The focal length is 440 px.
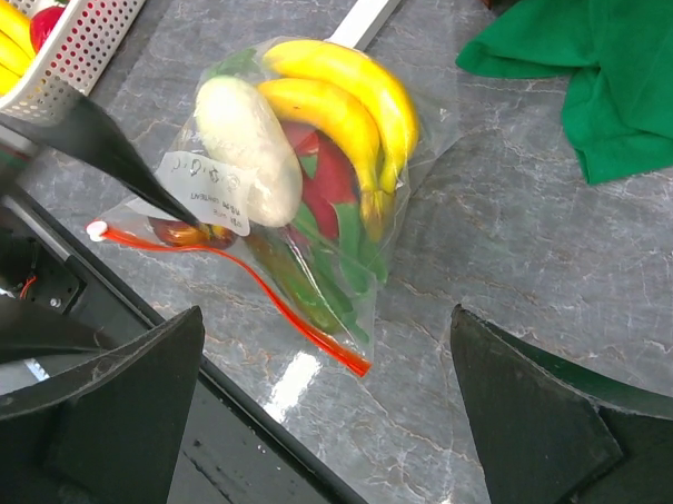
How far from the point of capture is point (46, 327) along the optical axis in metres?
0.23

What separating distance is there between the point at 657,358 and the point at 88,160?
0.38 meters

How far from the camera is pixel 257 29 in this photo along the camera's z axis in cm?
50.4

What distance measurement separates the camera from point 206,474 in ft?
1.29

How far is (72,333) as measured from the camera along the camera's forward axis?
9.56 inches

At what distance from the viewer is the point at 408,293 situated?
37.7cm

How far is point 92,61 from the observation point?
1.787ft

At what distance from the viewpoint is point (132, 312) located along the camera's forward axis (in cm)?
46.7

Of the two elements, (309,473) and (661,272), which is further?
(309,473)

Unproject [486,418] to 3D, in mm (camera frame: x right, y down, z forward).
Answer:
(41, 45, 117)

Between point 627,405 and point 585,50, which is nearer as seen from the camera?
point 627,405

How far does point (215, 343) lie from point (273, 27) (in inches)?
14.07

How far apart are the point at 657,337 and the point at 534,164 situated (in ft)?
0.53

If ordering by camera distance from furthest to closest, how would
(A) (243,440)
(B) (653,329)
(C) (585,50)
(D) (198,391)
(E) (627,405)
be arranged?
(D) (198,391) → (A) (243,440) → (C) (585,50) → (B) (653,329) → (E) (627,405)

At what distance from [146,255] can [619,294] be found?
45.1cm

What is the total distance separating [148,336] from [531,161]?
34.9cm

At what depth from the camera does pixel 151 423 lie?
0.10 m

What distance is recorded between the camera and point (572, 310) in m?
0.34

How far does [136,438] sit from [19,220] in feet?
1.93

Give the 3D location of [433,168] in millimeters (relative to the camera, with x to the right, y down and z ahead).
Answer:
(88, -76, 397)

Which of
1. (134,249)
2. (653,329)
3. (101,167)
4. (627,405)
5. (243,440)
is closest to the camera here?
(627,405)

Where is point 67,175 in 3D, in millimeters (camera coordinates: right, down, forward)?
(-344, -98, 549)

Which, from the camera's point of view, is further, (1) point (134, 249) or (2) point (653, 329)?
(1) point (134, 249)
